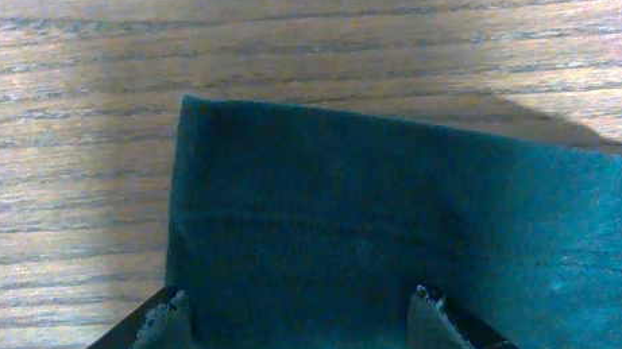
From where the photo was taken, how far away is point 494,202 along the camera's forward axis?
9.7 cm

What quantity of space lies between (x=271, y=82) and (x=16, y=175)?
62 millimetres

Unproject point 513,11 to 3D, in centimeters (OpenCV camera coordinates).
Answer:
(4.5, -3.6, 9.6)

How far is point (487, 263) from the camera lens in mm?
100

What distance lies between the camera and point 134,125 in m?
0.097

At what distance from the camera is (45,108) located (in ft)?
0.316

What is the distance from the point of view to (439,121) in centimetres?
9.8

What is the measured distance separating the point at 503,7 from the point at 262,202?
6.9cm

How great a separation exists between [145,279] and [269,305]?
0.029 m

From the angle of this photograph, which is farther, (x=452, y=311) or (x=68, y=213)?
(x=68, y=213)

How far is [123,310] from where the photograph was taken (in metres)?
0.102

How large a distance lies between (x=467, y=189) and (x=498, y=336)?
35mm

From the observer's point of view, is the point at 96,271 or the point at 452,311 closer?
the point at 452,311

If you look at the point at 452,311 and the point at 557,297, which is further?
the point at 557,297

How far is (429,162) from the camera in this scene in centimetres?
9.6

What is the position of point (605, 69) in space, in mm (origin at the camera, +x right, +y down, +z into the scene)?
(66, -24, 98)

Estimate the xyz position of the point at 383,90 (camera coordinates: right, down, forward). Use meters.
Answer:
(0.016, -0.019, 0.097)

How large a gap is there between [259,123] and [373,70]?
0.028m

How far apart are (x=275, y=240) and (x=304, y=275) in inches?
0.40

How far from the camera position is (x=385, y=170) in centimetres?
9.6

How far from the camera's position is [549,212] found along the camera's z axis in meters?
0.098
